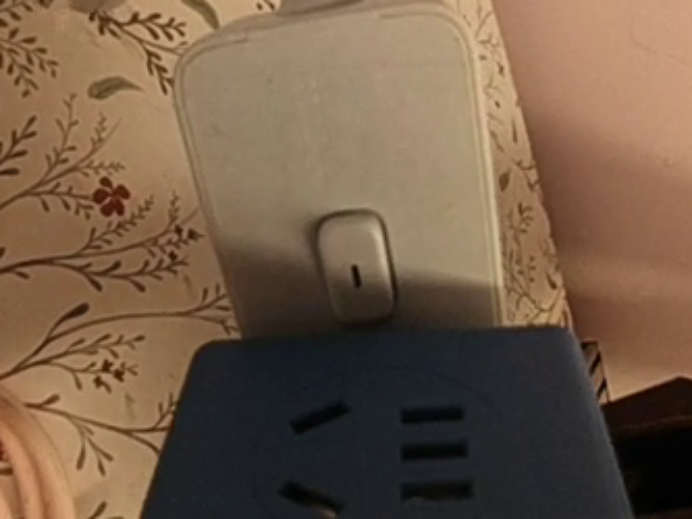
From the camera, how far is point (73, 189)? 21.3 centimeters
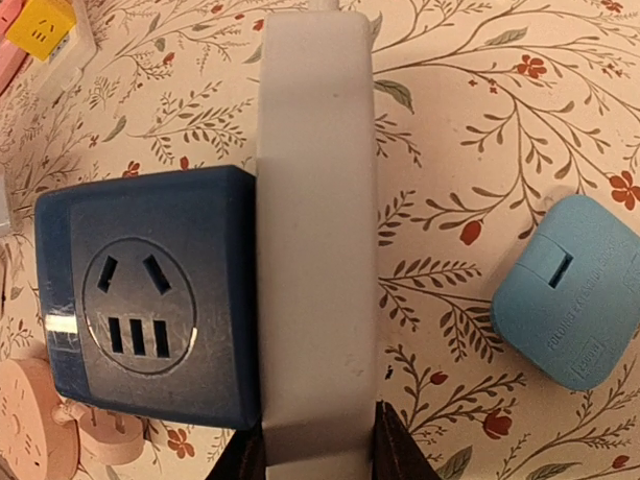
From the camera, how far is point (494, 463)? 11.3 centimeters
